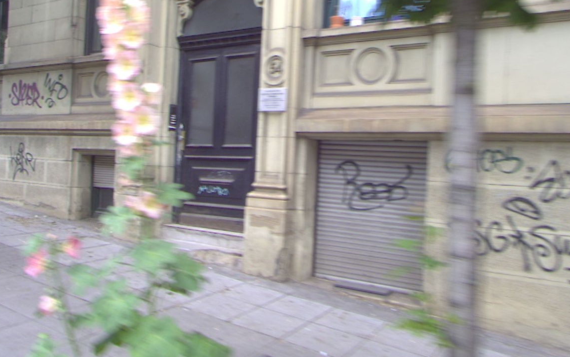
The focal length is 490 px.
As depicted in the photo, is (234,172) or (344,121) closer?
(344,121)

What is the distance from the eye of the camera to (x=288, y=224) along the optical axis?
523 centimetres

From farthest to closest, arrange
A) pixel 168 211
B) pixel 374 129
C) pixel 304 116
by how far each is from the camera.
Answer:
pixel 168 211
pixel 304 116
pixel 374 129

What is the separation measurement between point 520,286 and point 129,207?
4.52 m

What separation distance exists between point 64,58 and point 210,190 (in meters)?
3.31

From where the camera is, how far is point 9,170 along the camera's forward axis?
26.5 ft

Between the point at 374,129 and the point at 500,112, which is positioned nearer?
the point at 500,112

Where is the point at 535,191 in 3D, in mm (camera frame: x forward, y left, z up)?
(4235, -2133, -103)

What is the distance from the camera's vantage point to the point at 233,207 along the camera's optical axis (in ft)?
20.0

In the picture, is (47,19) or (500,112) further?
(47,19)

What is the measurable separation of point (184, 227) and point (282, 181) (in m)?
1.72

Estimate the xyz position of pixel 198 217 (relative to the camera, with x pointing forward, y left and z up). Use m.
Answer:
(6.37, 1.13, -0.48)

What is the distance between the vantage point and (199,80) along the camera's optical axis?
6894 millimetres

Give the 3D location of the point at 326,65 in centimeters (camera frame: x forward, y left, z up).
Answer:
(532, -45, 118)

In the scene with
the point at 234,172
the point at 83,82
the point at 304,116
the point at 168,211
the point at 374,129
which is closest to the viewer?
the point at 374,129

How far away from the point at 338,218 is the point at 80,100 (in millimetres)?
4385

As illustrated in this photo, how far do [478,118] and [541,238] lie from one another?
296cm

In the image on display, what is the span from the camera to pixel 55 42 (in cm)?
754

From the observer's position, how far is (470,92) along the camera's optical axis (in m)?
1.74

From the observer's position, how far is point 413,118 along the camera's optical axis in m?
4.64

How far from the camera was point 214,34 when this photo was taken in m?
6.11

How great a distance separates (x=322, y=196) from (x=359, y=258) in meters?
0.77

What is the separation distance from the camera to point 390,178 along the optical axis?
516 centimetres
